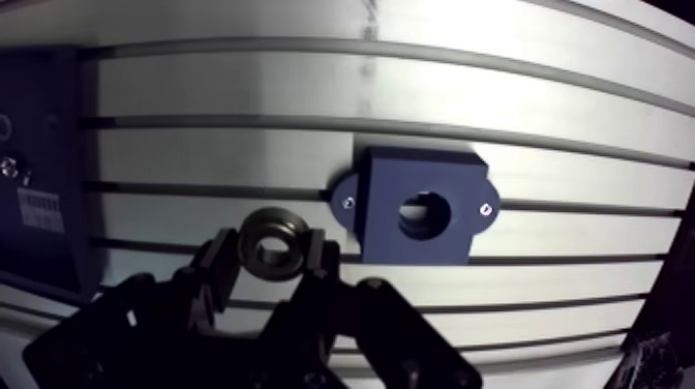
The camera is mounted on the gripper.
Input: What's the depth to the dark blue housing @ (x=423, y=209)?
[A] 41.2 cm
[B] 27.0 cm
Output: B
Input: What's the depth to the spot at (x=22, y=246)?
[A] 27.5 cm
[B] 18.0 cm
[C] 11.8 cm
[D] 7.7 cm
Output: A
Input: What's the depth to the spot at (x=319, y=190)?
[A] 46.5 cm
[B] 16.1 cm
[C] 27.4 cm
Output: C
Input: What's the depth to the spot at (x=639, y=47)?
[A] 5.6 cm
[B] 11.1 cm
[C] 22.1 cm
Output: C
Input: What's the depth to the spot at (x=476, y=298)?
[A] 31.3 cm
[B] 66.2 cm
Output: A
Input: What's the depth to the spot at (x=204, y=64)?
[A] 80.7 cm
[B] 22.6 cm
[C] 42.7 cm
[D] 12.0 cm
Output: B
